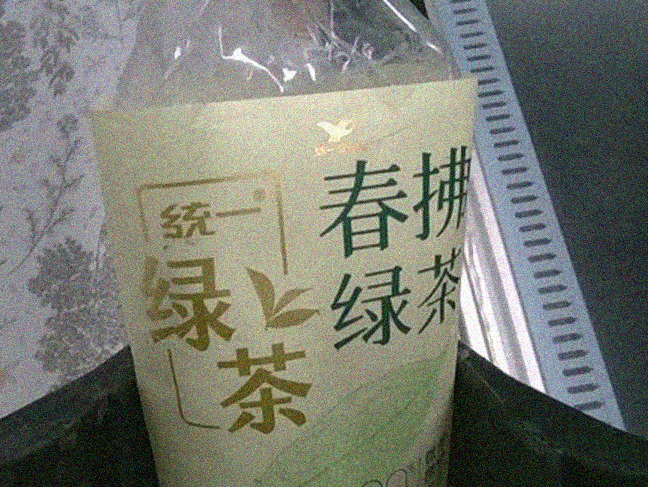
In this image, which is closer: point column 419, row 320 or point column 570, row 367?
point column 419, row 320
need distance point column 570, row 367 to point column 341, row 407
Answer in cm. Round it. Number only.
33
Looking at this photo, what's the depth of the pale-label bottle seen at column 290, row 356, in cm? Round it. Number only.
9
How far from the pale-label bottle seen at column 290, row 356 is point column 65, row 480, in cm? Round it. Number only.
4
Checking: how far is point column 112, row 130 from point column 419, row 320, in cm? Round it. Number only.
6
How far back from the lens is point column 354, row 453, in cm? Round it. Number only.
10
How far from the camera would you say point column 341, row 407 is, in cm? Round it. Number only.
9
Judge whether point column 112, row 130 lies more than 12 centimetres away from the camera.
no
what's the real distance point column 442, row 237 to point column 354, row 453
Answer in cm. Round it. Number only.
4
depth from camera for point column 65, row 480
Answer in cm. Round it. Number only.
8
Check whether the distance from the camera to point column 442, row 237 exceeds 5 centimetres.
yes
